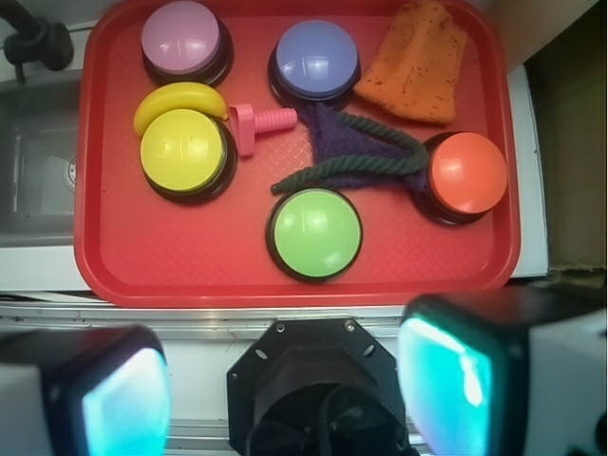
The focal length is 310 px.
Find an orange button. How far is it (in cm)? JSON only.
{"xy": [468, 174], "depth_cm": 26.3}
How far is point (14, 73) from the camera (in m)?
0.317
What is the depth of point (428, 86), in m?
0.280
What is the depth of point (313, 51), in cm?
26.9
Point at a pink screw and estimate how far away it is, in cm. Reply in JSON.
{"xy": [258, 123], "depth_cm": 27.8}
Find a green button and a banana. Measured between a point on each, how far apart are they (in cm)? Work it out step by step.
Green button: at (314, 234), depth ≈ 26.4 cm
Banana: at (181, 99), depth ≈ 27.5 cm
Gap in the image plane ≈ 16.8 cm
Depth gap = 27.5 - 26.4 = 1.1 cm
Straight-line distance = √(gap in the image plane² + depth gap²) = √(16.8² + 1.1²) = 16.8 cm
